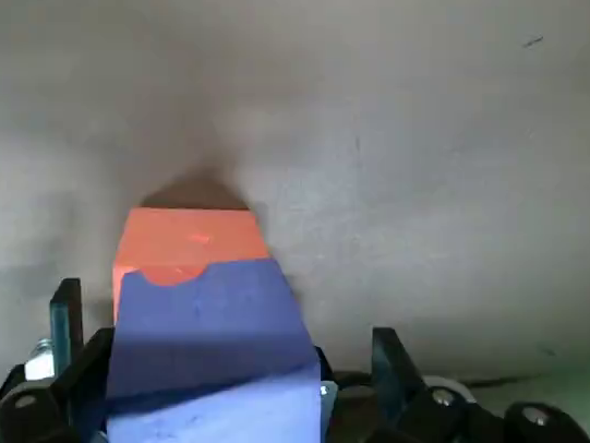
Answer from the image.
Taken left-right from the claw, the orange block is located 34 mm left.
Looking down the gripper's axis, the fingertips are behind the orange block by 21 mm.
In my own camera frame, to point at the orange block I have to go up.
